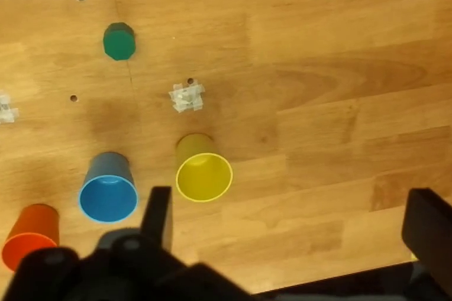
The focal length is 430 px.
Would the green block at <118, 34> sit on the right once the photo is rotated through 180 degrees? yes
If the picture were rotated 90 degrees to the left, would the yellow cup at <204, 170> sit below or above the orange cup at <34, 235>? above
At the same range, which of the green block at <118, 34> or the yellow cup at <204, 170> would return fewer points to a depth camera? the green block
After a horizontal flip of the picture, which one should I tell a viewer is the rightmost, the blue cup at <107, 198> or the yellow cup at <204, 170>? the blue cup
Trimming the picture strip by strip from its bottom, does the green block at <118, 34> survive longer than the blue cup at <107, 198>? yes
If a claw at its widest opening fit the yellow cup at <204, 170> with no room to spare, could it pick up the green block at <118, 34>? yes
